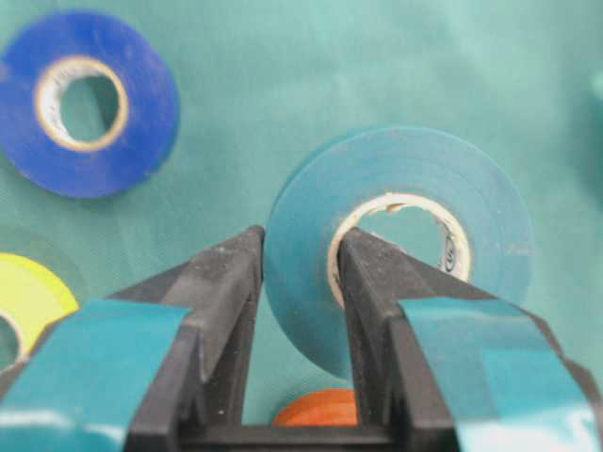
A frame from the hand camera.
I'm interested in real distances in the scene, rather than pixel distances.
Distance, the point at (18, 17) to the point at (358, 55)? Answer: Around 0.153 m
For the log: distance between the point at (50, 353) and the point at (198, 144)? Answer: Around 0.193 m
How far is the point at (559, 139) away from the point at (300, 367)? Answer: Around 0.160 m
what depth is the point at (358, 55) at Answer: Around 0.271 m
Guess how far the point at (559, 139) is from the lens. Answer: Around 0.277 m
Judge whether the point at (18, 17) lies more than 0.1 m away from the camera. Answer yes or no. Answer: Yes
